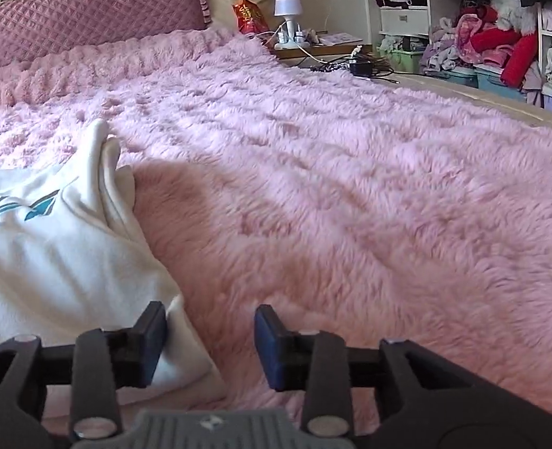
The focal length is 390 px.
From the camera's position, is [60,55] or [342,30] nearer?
[60,55]

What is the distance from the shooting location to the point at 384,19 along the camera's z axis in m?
2.313

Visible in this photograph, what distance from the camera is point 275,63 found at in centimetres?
108.3

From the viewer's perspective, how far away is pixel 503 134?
35.5 cm

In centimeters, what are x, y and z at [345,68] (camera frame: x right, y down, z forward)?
(23.7, -49.7, 119.9)

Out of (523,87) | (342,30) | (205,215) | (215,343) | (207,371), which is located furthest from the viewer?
(342,30)

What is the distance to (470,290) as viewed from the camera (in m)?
0.185

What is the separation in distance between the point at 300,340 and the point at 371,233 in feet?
0.497

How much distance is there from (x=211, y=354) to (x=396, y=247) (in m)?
0.123

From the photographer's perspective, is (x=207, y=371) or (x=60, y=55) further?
(x=60, y=55)

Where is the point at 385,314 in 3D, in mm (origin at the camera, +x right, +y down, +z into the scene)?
(52, 42, 178)

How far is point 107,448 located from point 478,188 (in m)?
0.292

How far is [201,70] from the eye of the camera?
1.096m

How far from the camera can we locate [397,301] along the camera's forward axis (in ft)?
0.611

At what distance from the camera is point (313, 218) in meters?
0.266

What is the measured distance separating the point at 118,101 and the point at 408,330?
2.721 ft

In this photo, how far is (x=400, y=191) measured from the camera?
0.948ft

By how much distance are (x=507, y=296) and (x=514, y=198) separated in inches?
4.22

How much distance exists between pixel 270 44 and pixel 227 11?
0.571 metres

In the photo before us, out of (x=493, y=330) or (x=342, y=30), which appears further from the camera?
(x=342, y=30)

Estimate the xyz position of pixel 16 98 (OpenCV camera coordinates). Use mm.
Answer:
(-932, -468, 1167)

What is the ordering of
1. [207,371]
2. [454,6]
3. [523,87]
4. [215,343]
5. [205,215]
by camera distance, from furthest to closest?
[454,6]
[523,87]
[205,215]
[215,343]
[207,371]

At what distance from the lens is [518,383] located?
13.0 centimetres
